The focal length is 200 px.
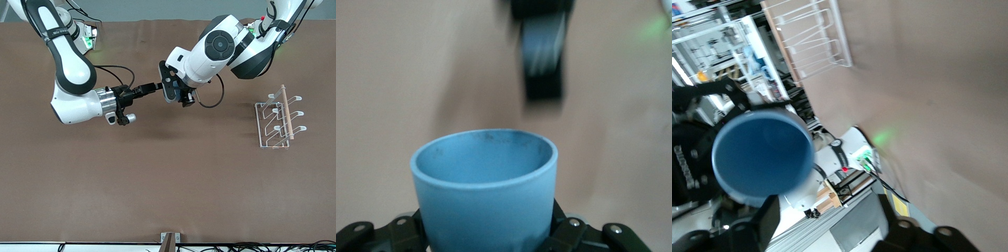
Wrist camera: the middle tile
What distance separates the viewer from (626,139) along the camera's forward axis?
526 millimetres

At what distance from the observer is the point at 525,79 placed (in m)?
0.199

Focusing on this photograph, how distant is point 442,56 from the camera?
1.394ft

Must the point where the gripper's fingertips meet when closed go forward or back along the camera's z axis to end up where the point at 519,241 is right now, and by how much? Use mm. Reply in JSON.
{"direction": "back", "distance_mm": 62}

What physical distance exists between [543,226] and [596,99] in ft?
1.524

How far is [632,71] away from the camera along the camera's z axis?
534 millimetres

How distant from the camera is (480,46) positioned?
17.46 inches

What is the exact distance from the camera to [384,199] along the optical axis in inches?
15.57

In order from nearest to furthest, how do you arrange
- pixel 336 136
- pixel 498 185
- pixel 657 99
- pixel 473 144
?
pixel 498 185, pixel 473 144, pixel 336 136, pixel 657 99

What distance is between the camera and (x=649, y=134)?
0.544 meters

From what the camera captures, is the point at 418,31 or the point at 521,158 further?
the point at 418,31

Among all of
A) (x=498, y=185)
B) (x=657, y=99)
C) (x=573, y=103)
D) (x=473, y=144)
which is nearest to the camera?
(x=498, y=185)

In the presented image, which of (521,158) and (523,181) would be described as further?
(521,158)

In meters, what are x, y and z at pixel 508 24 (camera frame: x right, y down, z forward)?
(0.005, -0.233, 0.457)

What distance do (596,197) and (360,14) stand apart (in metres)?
0.652

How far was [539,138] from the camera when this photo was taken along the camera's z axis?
0.147m

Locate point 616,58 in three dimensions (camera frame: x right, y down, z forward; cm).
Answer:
(28.6, -17.9, 52.2)

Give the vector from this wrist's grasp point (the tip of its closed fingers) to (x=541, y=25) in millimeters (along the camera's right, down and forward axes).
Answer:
(41, -148, 4)

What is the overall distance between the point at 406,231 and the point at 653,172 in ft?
2.084

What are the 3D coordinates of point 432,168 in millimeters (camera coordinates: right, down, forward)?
(-48, 26, 132)

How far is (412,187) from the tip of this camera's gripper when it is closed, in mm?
307

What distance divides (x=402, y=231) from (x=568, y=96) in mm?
457

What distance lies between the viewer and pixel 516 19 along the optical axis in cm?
16.8

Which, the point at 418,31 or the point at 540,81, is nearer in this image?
the point at 540,81

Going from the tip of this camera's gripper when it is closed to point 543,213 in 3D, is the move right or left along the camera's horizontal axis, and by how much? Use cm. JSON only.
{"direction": "right", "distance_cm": 3.1}

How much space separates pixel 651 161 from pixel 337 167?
72.9 centimetres

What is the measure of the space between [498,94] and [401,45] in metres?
0.219
